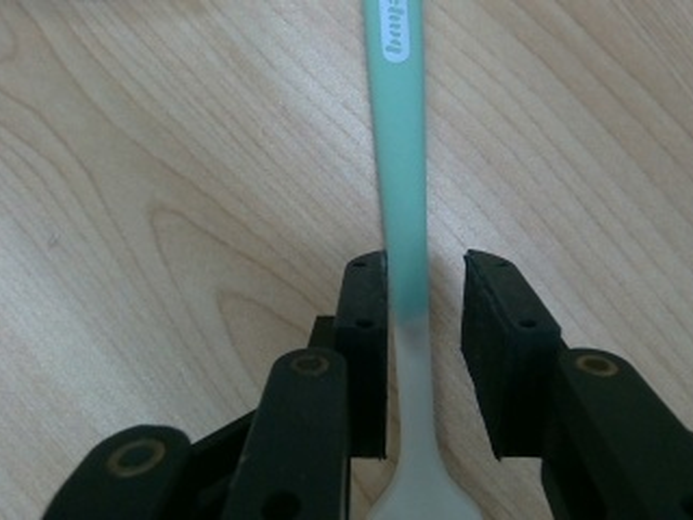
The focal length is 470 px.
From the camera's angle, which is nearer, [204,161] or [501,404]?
[501,404]

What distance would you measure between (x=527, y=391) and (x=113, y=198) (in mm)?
113

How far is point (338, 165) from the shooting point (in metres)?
0.127

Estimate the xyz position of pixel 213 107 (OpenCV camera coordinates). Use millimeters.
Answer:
(-35, -41, 128)

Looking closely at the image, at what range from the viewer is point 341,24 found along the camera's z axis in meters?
0.127

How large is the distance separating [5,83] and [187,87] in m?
0.047

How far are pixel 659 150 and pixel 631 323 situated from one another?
4.9cm

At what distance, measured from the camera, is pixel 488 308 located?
0.080 m

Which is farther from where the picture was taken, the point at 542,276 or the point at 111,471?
the point at 542,276

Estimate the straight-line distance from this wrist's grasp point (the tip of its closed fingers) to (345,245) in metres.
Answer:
0.026

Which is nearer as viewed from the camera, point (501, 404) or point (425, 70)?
point (501, 404)

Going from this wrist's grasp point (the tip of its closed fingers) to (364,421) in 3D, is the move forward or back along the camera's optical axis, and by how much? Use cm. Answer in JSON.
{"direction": "back", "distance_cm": 3.6}

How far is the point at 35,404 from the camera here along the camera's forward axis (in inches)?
5.13

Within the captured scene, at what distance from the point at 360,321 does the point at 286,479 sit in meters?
0.030

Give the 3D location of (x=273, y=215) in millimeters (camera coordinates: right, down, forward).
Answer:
(-19, -12, 128)

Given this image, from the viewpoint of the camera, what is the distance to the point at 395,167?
0.403 feet

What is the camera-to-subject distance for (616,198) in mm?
124

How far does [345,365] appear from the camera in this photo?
6.8 cm

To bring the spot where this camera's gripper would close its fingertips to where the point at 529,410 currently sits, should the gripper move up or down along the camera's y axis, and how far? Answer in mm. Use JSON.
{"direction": "down", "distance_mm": 17}

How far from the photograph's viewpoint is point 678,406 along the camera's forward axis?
12.3 centimetres

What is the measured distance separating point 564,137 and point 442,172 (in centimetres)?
3.5

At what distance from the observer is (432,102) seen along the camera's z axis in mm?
126

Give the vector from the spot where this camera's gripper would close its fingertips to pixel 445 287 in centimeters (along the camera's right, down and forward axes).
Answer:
(0.7, 0.0, 0.7)

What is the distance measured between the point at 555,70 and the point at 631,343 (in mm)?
78

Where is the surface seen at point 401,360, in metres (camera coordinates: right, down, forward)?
(0.015, 0.027, 0.123)
